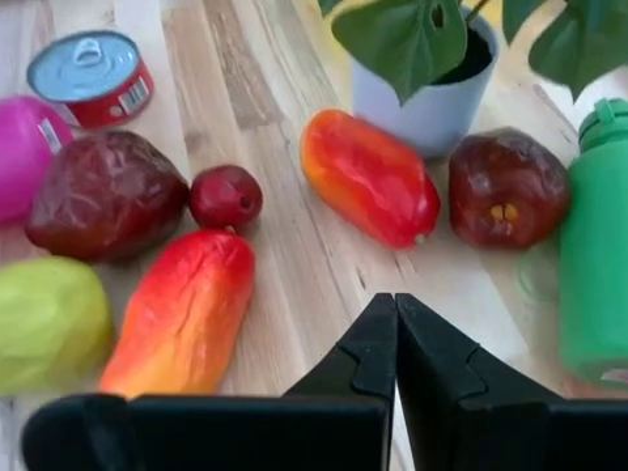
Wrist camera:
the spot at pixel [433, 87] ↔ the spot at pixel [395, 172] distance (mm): 55
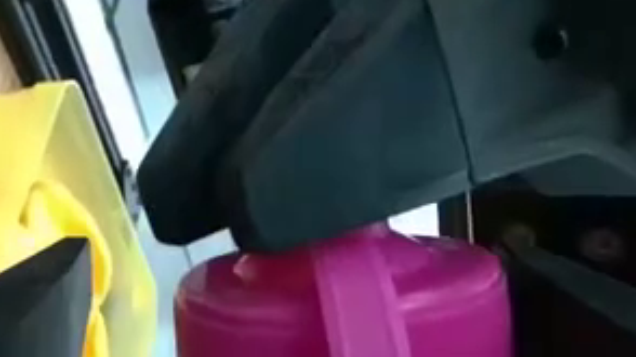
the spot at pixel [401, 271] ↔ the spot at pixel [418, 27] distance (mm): 31
